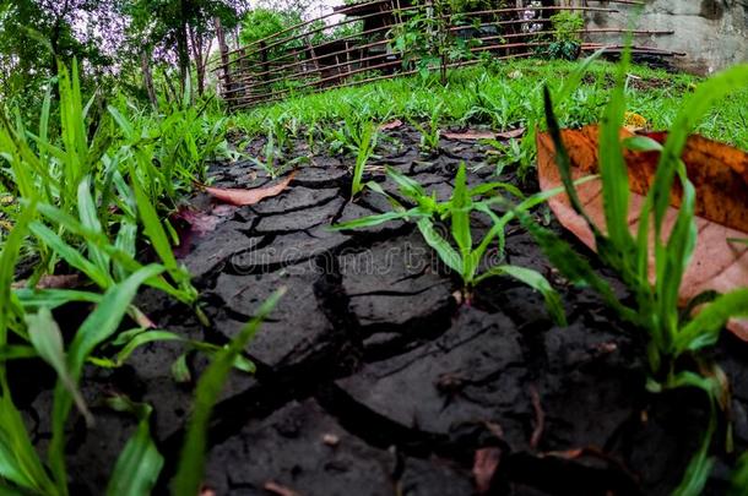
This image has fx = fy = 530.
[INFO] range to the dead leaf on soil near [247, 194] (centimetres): 54.1
